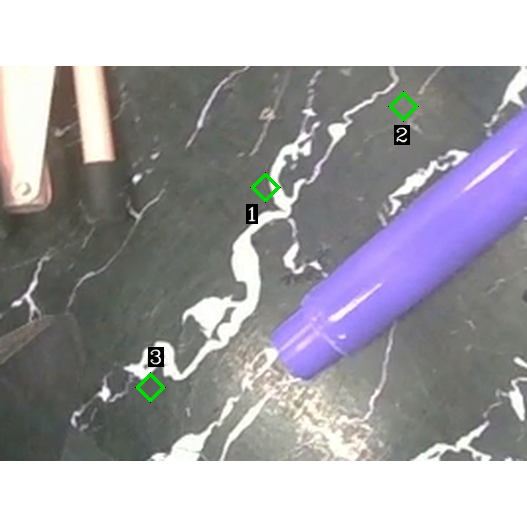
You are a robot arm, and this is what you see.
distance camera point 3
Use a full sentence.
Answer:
The distance between the camera and point 3 comes out to 0.387 m.
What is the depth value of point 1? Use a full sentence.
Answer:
The camera is separated from point 1 by 0.376 m.
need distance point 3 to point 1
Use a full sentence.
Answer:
From point 3 to point 1 it is 0.102 m.
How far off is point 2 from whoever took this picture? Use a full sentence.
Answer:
The camera is separated from point 2 by 0.363 m.
